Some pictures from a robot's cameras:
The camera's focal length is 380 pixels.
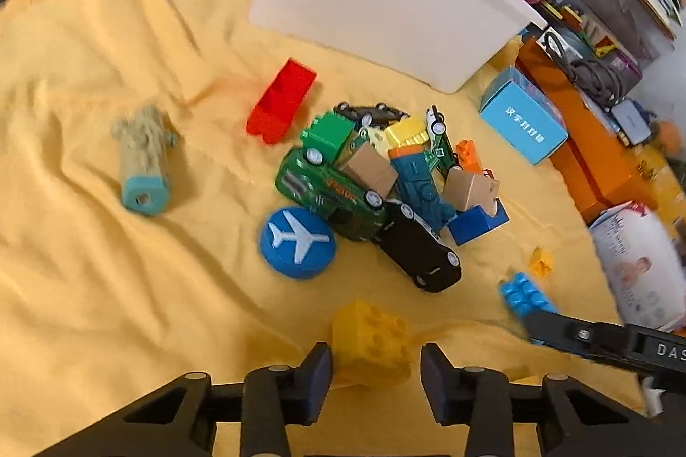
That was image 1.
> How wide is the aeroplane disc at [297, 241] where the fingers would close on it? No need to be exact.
4 centimeters
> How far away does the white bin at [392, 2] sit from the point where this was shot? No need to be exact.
26 centimeters
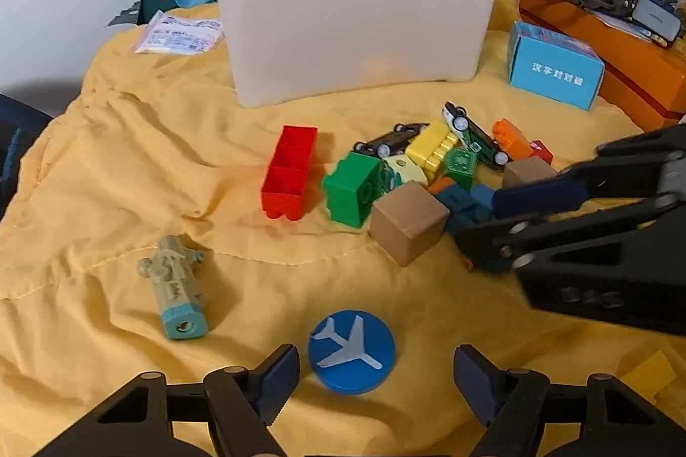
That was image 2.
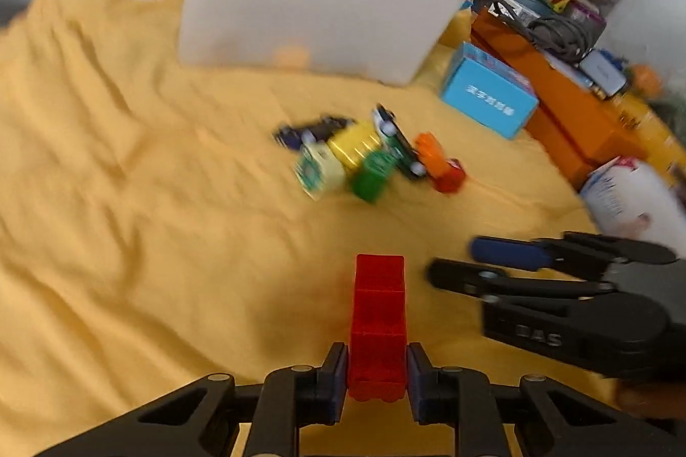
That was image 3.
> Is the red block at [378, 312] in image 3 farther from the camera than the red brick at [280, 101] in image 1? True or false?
False
